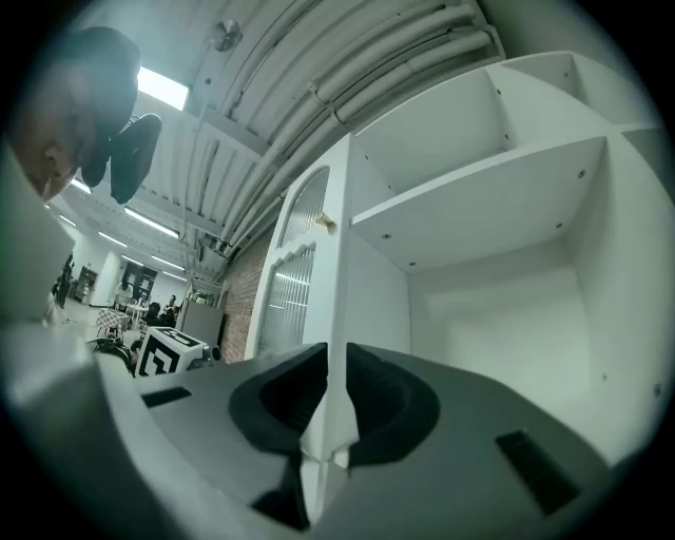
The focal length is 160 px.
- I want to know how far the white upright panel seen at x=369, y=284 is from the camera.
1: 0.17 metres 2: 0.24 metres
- 2
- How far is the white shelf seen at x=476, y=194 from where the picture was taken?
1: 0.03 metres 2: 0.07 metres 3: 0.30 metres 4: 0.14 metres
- 4
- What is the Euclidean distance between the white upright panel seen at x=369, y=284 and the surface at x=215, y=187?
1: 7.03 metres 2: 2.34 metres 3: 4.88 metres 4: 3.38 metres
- 2
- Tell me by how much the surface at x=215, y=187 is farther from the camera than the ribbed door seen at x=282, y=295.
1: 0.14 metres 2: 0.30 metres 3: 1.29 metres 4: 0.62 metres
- 3
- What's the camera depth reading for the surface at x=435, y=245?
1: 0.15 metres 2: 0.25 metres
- 2
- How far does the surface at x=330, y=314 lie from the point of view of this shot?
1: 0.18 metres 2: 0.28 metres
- 1
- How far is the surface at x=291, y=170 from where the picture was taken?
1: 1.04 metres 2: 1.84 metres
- 1
